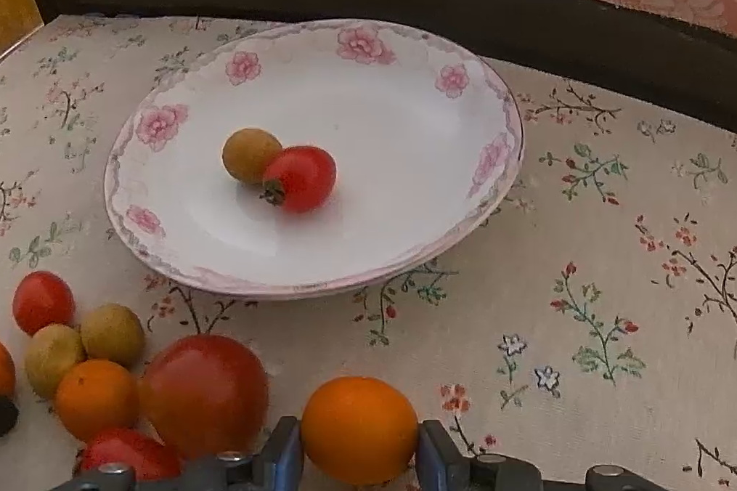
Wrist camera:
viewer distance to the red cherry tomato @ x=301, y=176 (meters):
0.21
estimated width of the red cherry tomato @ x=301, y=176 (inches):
1
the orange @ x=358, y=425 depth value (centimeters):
13
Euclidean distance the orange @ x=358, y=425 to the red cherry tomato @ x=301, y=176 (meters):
0.11
